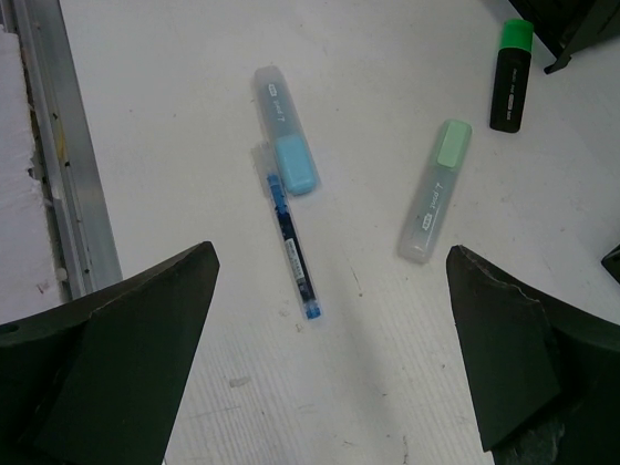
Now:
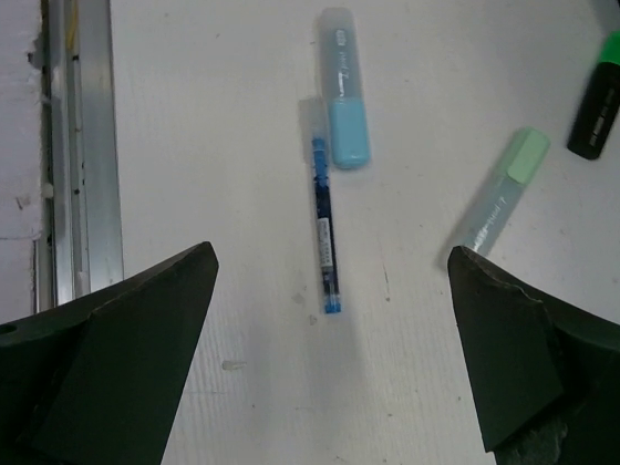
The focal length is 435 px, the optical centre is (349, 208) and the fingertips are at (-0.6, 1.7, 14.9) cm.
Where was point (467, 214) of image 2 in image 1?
[413, 205]
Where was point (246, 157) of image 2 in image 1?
[216, 206]
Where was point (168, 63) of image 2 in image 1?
[140, 148]
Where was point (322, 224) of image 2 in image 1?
[289, 244]
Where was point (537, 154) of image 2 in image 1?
[461, 140]
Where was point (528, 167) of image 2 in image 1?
[456, 153]
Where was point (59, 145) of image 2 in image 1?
[65, 237]
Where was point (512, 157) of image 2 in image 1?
[439, 148]
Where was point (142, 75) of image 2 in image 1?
[121, 164]
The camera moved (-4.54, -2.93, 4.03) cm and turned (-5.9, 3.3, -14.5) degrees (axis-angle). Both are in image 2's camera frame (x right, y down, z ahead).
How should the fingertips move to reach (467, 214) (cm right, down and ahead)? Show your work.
Match in image 1: (413, 205)
Lens distortion: small
Without the rotation = (413, 205) rotated by (5.9, -3.3, 14.5) degrees = (392, 174)
Disparity in x = 392 - 467 = -75 px
Pixels from centre = 392 - 349 = 43 px
Depth = (focal length × move right - pixels from centre × move ahead) / disparity = (435 × (-4.54) - 43 × 4.03) / (-75) = (-1974.9 - 173.29) / (-75) = -2148.19 / (-75) = 28.6 cm
Right of the camera = (x - centre x) × depth / focal length = (467 - 349) × 28.6 / 435 = 7.8 cm
Down from the camera = (y - centre y) × depth / focal length = (214 - 208) × 28.6 / 435 = 0.4 cm
From the fingertips = (right, down, depth) - fingertips = (7.8, 0.4, 28.6) - (-0.6, 1.7, 14.9) = (8.4, -1.3, 13.7) cm
If I closed now, would that point be between the fingertips? no
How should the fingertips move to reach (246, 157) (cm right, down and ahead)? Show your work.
Match in image 1: (216, 206)
Lens distortion: small
Without the rotation = (216, 206) rotated by (5.9, -3.3, 14.5) degrees = (198, 123)
Disparity in x = 198 - 246 = -48 px
Pixels from centre = 198 - 349 = -151 px
Depth = (focal length × move right - pixels from centre × move ahead) / disparity = (435 × (-4.54) - (-151) × 4.03) / (-48) = (-1974.9 - (-608.53)) / (-48) = -1366.37 / (-48) = 28.5 cm
Right of the camera = (x - centre x) × depth / focal length = (246 - 349) × 28.5 / 435 = -6.7 cm
Down from the camera = (y - centre y) × depth / focal length = (157 - 208) × 28.5 / 435 = -3.3 cm
From the fingertips = (right, down, depth) - fingertips = (-6.7, -3.3, 28.5) - (-0.6, 1.7, 14.9) = (-6.1, -5.0, 13.6) cm
If I closed now, would that point be between the fingertips? no
